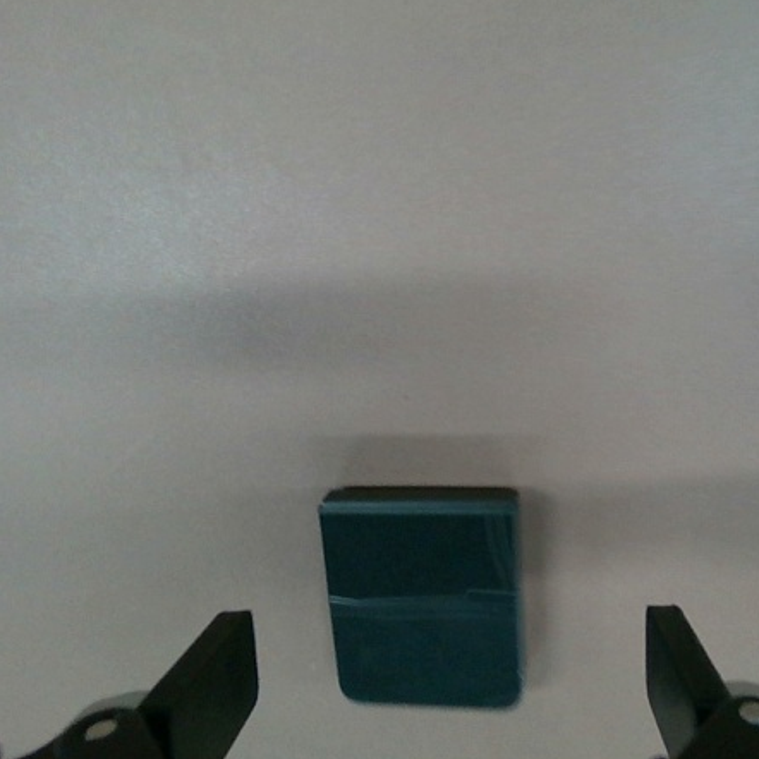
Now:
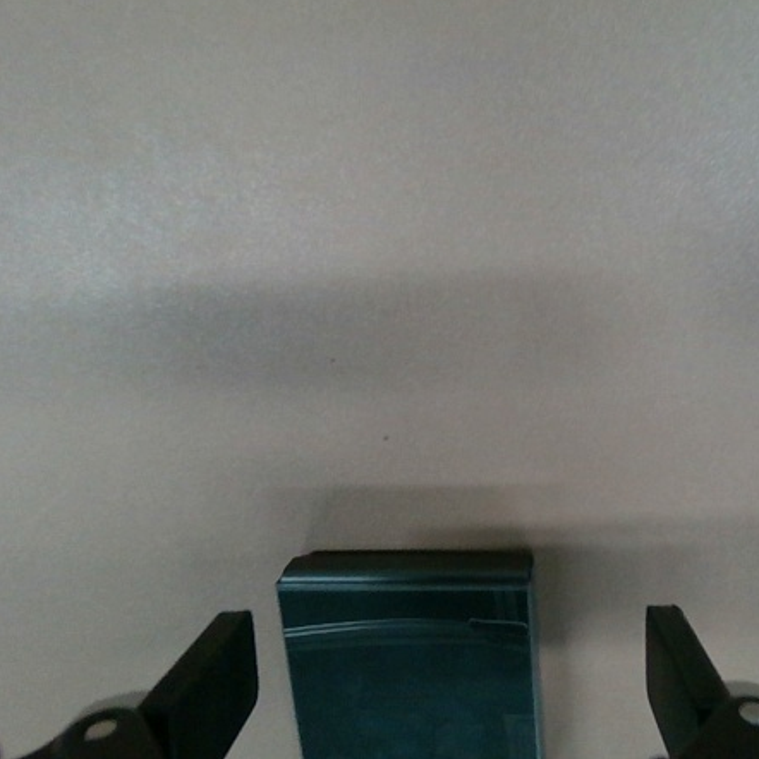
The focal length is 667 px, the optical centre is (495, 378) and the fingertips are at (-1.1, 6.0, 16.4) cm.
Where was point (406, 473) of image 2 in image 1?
[422, 425]
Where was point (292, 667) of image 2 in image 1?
[329, 577]
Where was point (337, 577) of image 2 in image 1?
[366, 504]
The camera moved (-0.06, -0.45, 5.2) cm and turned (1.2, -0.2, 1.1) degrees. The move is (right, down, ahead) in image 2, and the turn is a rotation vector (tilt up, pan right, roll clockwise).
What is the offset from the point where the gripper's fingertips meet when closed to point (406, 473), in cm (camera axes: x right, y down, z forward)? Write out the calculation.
Match in image 1: (422, 425)
Lens distortion: small
With the camera's turn undone = (422, 425) rotated by (-1.2, 0.2, -1.1) degrees = (425, 440)
Parallax in y = 440 - 473 = -33 px
Pixels from centre = 440 - 378 = 62 px
Depth = (focal length * move down - pixels from centre * move ahead) / parallax = (667 * (-0.45) - 62 * 5.2) / (-33) = (-300.15 - 322.4) / (-33) = -622.55 / (-33) = 18.9 cm
Right of the camera = (x - centre x) * depth / focal length = (406 - 495) * 18.9 / 667 = -2.5 cm
Down from the camera = (y - centre y) * depth / focal length = (473 - 378) * 18.9 / 667 = 2.7 cm
Offset = (right, down, depth) - fingertips = (-2.5, 2.7, 18.9) - (-1.1, 6.0, 16.4) = (-1.4, -3.3, 2.5) cm
Between the fingers? no
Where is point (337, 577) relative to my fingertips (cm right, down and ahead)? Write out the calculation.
Match in image 1: (366, 504)
Lens distortion: small
With the camera's turn undone = (366, 504) rotated by (-1.2, 0.2, -1.1) degrees = (370, 521)
Parallax in y = 521 - 577 = -56 px
Pixels from centre = 521 - 378 = 143 px
Depth = (focal length * move down - pixels from centre * move ahead) / parallax = (667 * (-0.45) - 143 * 5.2) / (-56) = (-300.15 - 743.6) / (-56) = -1043.75 / (-56) = 18.6 cm
Right of the camera = (x - centre x) * depth / focal length = (337 - 495) * 18.6 / 667 = -4.4 cm
Down from the camera = (y - centre y) * depth / focal length = (577 - 378) * 18.6 / 667 = 5.5 cm
Offset = (right, down, depth) - fingertips = (-4.4, 5.5, 18.6) - (-1.1, 6.0, 16.4) = (-3.3, -0.5, 2.2) cm
Between the fingers? no
